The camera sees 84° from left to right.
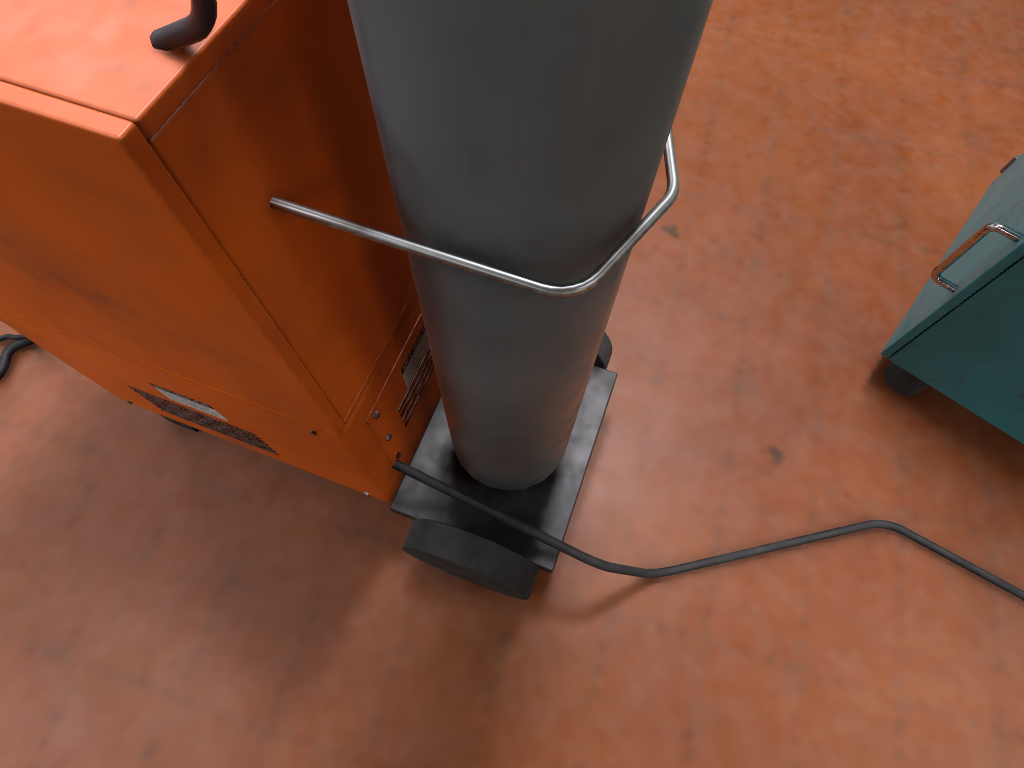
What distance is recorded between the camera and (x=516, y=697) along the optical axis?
0.864 metres

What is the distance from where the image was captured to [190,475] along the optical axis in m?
0.998

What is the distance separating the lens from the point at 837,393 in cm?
108.5

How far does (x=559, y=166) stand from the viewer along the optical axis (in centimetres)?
28.2

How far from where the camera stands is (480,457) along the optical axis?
0.740m

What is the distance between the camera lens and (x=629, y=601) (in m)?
0.924

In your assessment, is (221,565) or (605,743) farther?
(221,565)

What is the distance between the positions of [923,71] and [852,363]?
0.931 m

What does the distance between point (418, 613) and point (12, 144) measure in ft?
2.616

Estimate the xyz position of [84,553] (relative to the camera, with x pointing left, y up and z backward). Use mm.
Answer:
(701, -278, -940)

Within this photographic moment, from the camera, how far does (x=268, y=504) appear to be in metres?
0.979

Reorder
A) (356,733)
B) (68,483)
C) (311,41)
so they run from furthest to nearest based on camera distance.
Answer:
(68,483) > (356,733) > (311,41)

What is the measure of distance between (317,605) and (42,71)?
0.824m

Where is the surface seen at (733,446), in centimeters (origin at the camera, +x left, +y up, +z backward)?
(-40.1, -11.3, -103.7)

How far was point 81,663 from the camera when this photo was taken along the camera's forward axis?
873mm

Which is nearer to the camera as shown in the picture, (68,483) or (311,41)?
(311,41)

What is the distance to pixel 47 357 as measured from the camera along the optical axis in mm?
1088

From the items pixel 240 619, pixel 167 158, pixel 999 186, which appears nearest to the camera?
pixel 167 158

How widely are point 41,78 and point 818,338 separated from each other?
1.200 meters

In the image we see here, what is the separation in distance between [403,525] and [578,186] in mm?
784

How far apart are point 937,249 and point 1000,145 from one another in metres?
0.397

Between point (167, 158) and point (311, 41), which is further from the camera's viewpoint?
point (311, 41)

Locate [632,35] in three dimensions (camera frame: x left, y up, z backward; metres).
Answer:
(-0.048, 0.140, -0.230)
